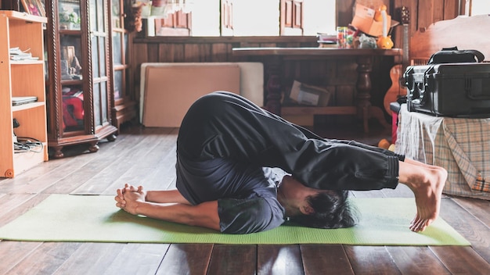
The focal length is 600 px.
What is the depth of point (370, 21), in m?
5.250
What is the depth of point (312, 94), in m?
5.469
